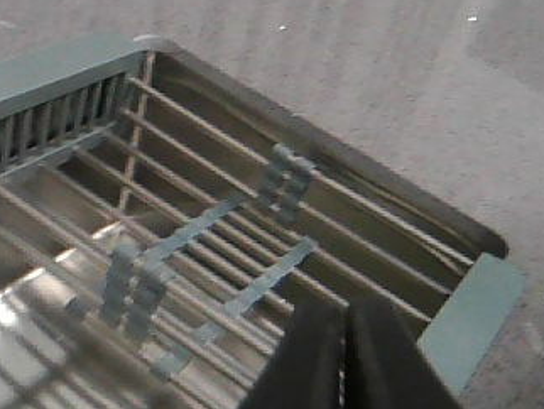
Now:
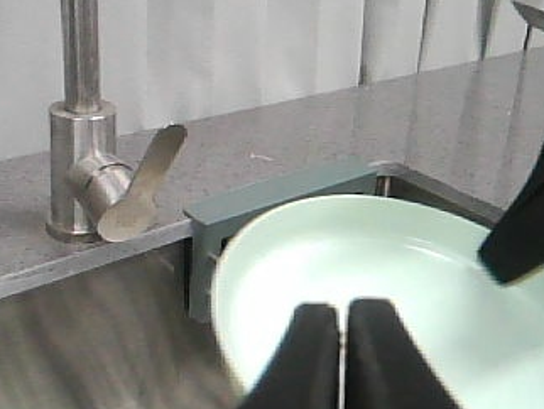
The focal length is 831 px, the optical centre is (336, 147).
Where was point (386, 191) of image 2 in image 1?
[149, 67]
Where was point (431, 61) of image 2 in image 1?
out of view
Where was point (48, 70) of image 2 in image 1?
out of view
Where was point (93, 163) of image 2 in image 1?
out of view
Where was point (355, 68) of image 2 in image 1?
out of view
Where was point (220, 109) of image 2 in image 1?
out of view
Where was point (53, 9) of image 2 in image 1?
out of view
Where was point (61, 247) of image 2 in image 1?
out of view
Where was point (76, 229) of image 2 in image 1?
out of view
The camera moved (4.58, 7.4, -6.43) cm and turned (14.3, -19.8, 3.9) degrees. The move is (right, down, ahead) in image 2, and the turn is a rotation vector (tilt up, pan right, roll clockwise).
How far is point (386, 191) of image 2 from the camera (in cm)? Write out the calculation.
Match in image 1: (149, 67)
Lens distortion: small
With the camera's turn undone = (149, 67) rotated by (-14.3, 19.8, -3.9) degrees = (443, 280)
Disparity in y = 280 − 191 = 89 px
Pixels from centre = 280 − 147 = 133 px
Depth = (focal length × move down − pixels from centre × move ahead) ÷ disparity = (831 × 7.4 − 133 × (-6.43)) ÷ 89 = (6149.4 − (-855.19)) ÷ 89 = 7004.59 ÷ 89 = 78.7 cm
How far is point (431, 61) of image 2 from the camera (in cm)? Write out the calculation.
Match in image 1: out of view, so can't triangulate
Estimated depth ≈ 105.5 cm
